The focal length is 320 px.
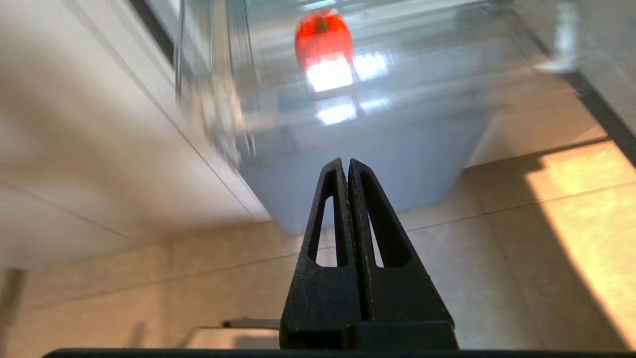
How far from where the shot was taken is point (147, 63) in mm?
542

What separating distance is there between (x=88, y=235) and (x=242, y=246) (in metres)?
0.513

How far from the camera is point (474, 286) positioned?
3.589 ft

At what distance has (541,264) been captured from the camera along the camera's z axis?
110.2 cm

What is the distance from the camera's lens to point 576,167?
49.14 inches

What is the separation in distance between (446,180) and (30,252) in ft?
4.642

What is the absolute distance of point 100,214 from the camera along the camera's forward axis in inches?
37.84

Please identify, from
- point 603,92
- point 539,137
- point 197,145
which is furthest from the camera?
point 539,137

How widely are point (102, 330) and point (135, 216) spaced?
0.517 meters

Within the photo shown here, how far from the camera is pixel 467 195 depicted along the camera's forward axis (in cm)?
124.4

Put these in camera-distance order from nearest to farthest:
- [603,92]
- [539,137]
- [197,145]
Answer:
[603,92]
[197,145]
[539,137]

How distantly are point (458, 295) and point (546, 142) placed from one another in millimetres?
608

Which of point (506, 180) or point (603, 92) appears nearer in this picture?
point (603, 92)

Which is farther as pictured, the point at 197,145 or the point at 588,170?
the point at 588,170

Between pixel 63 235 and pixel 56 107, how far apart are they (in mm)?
655

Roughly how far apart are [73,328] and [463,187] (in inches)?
61.77

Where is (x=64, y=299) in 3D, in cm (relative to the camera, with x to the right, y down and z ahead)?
(-96.4, 46.7, 122.6)

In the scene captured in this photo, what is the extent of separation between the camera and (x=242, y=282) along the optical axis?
1190 millimetres

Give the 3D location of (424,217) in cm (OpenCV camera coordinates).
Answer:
(41.5, 14.8, 122.2)

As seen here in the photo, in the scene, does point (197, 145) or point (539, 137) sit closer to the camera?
point (197, 145)

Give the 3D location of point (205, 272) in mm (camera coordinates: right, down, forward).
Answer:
(-420, 359, 1218)

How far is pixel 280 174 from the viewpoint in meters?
0.778

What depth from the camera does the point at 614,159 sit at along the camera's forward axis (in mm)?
1240
